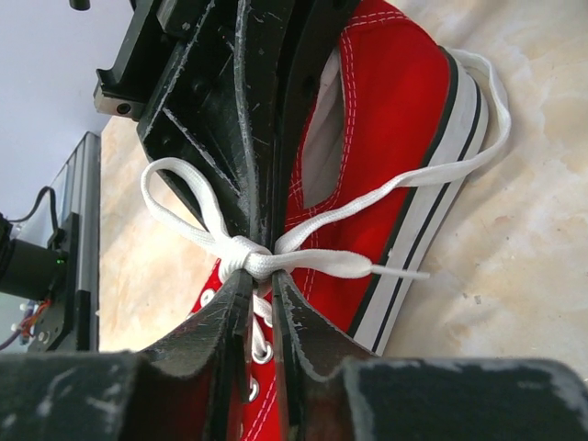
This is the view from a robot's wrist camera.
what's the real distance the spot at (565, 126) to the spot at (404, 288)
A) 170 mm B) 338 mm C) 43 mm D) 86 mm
D)
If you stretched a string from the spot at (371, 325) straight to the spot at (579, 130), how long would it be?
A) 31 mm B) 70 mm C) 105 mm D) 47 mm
C)
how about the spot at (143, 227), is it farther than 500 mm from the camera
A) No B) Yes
A)
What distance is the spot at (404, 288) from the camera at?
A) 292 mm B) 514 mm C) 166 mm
C)
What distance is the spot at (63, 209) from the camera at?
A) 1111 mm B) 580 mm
B)
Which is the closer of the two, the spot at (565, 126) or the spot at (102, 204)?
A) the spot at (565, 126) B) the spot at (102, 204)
A)
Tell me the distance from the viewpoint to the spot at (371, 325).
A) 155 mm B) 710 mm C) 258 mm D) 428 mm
A)
